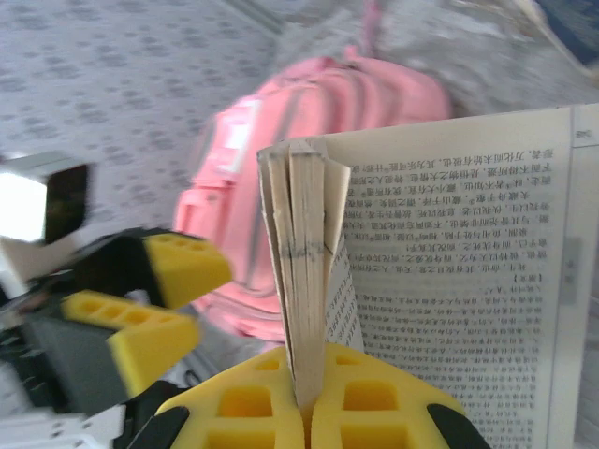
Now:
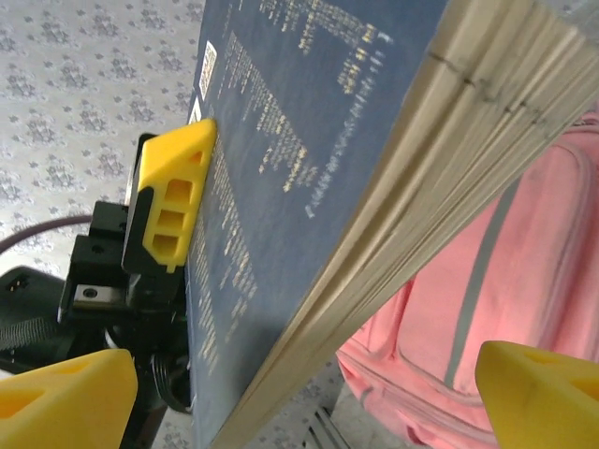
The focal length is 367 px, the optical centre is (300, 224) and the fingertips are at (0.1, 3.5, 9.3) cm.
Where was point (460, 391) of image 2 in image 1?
[254, 289]
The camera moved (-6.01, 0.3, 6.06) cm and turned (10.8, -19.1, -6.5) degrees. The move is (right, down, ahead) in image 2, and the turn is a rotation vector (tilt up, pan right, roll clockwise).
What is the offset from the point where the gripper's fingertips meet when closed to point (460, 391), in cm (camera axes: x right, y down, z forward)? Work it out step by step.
Match in image 1: (254, 289)
Lens distortion: small
With the camera's turn undone = (254, 289) rotated by (-10.8, 19.1, 6.5) degrees = (367, 366)
Parallax in x = 367 - 460 = -93 px
Pixels from centre = 367 - 300 = 67 px
Depth = (focal length * move right - pixels from centre * move ahead) / parallax = (367 * (-6.01) - 67 * 6.06) / (-93) = (-2205.67 - 406.02) / (-93) = -2611.69 / (-93) = 28.1 cm
Right of the camera ~ 12.4 cm
Down from the camera ~ 13.0 cm
Offset = (right, down, depth) - fingertips = (12.4, 13.0, 28.1) - (0.1, 3.5, 9.3) = (12.3, 9.5, 18.8) cm
Would closing now pinch that exact spot? no
